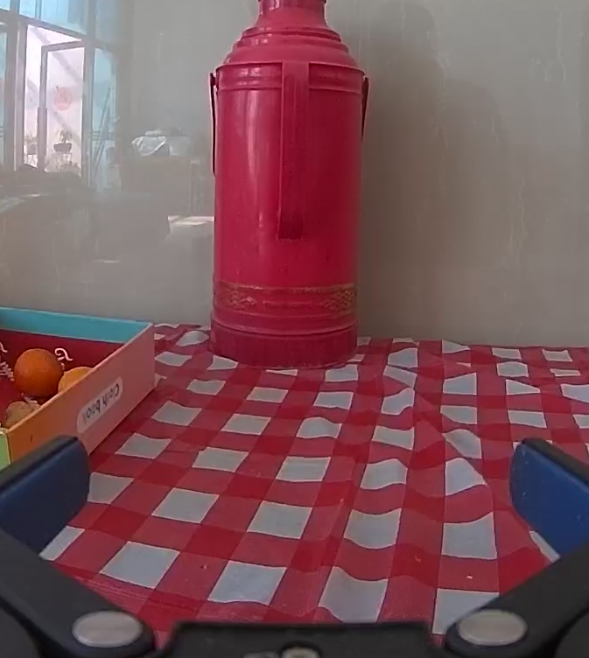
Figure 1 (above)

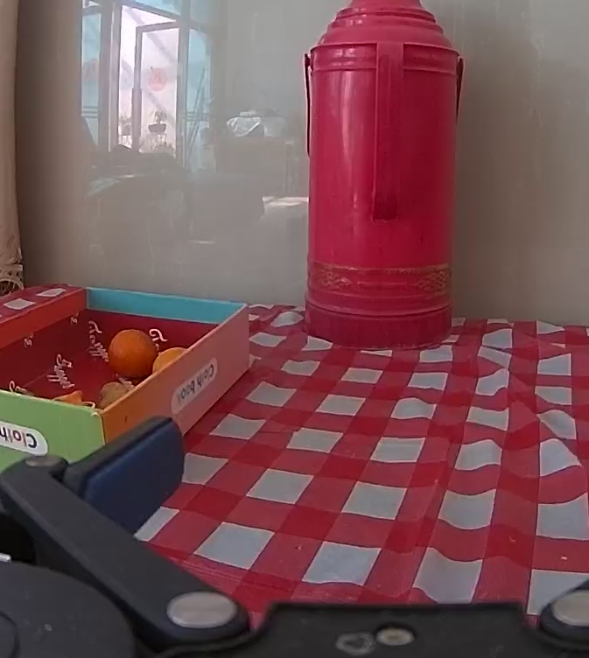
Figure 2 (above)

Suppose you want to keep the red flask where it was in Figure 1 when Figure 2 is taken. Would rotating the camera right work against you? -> No
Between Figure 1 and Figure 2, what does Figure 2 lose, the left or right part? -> Right
